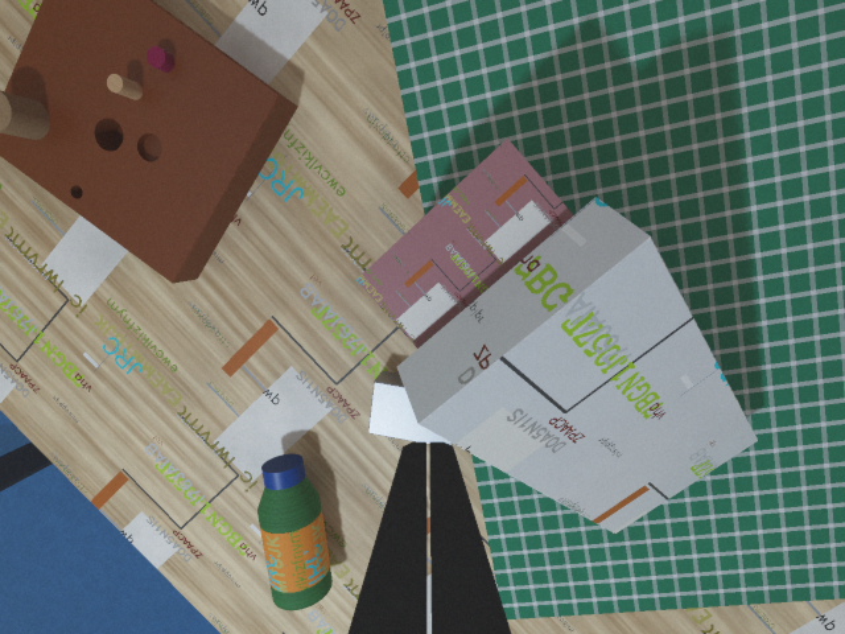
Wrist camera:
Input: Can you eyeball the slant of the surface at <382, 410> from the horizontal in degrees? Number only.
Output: 0
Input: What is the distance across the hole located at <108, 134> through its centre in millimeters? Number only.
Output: 21
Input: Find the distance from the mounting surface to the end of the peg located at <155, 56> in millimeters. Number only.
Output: 9
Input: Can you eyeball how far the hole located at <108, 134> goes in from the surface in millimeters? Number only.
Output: 18
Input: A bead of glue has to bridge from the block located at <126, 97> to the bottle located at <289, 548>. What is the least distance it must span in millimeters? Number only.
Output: 146
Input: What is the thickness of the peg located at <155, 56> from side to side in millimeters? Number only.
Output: 13
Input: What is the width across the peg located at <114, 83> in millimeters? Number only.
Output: 11
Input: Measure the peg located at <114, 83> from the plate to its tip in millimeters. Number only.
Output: 17
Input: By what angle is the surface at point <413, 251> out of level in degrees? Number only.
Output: 0
